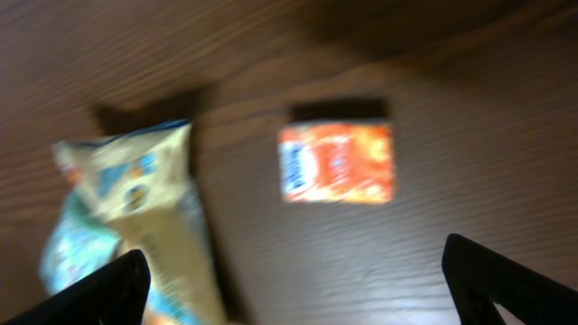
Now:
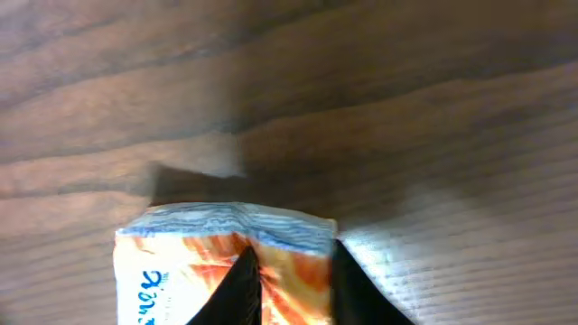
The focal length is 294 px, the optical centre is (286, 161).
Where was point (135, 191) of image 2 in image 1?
[281, 115]
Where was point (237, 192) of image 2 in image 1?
[332, 109]
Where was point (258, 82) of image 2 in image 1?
[342, 55]
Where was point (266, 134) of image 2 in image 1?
[346, 79]
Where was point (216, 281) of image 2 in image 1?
[324, 146]
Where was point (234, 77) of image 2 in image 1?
[331, 54]
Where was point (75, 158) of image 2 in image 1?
[253, 101]
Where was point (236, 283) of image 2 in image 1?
on the gripper
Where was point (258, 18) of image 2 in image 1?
[342, 27]
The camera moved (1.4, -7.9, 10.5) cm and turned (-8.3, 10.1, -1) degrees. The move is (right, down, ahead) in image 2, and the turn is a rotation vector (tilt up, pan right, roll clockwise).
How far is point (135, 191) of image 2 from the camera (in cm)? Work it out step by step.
Same point in image 1: (281, 115)
Lens distortion: small
Without the rotation = (281, 115) rotated by (8.3, -10.1, 1) degrees = (229, 68)
Parallax in y = 68 - 191 = -123 px
Pixels from centre = 68 - 161 = -93 px
Depth = (focal length * move down - pixels from centre * move ahead) / parallax = (294 * (-7.9) - (-93) * 10.5) / (-123) = (-2322.6 - (-976.5)) / (-123) = -1346.1 / (-123) = 10.9 cm
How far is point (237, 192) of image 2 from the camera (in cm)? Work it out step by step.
Same point in image 1: (332, 109)
Lens distortion: small
Without the rotation = (332, 109) rotated by (8.3, -10.1, 1) degrees = (282, 65)
Parallax in y = 65 - 192 = -127 px
Pixels from centre = 65 - 161 = -96 px
Depth = (focal length * move down - pixels from centre * move ahead) / parallax = (294 * (-7.9) - (-96) * 10.5) / (-127) = (-2322.6 - (-1008)) / (-127) = -1314.6 / (-127) = 10.4 cm
